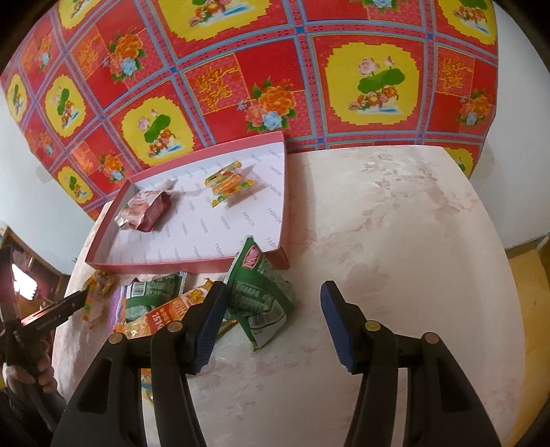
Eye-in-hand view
Q: How far is the orange packet @ x=172, y=309 located from the pale marble table @ x=395, y=241?
(A) 64 cm (B) 10 cm (C) 19 cm (D) 35 cm
A: C
Q: How far is the red patterned cloth @ x=275, y=69 located from the surface at x=287, y=195?
(A) 32 cm (B) 70 cm (C) 14 cm
A: C
Q: How far is the green packet @ x=261, y=292 located from the surface at x=313, y=127?
(A) 22 cm (B) 12 cm
A: A
Q: How far is the surface at x=211, y=96 located from the surface at x=428, y=134?
(A) 29 cm (B) 62 cm
A: A
